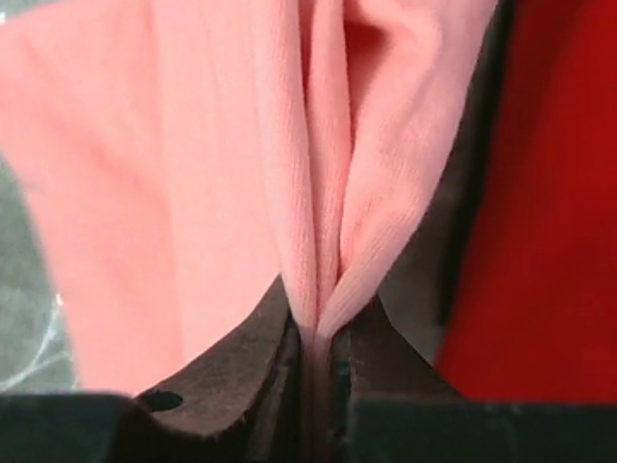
Depth estimate for the surface at (156, 248), please. Answer in cm. Roughly is fine. Answer in a sentence. The distance from the camera to the surface at (156, 248) comes out to 25 cm.
closest to cam between the surface at (156, 128) and the surface at (433, 94)? Use a full sentence. Of the surface at (156, 128) and the surface at (433, 94), the one in front from the camera's view is the surface at (433, 94).
Which one is less deep in the scene, the surface at (402, 113) or the surface at (134, 17)? Use a full sentence. Between the surface at (402, 113) and the surface at (134, 17), the one more in the foreground is the surface at (402, 113).
between the surface at (580, 74) and the surface at (16, 234) which is further from camera
Use a full sentence. Given the surface at (580, 74) and the surface at (16, 234), the farther one from the lens is the surface at (16, 234).
The surface at (580, 74) and the surface at (134, 17): distance, in cm? Roughly is fine. Use a full sentence. The distance separating the surface at (580, 74) and the surface at (134, 17) is roughly 15 cm.
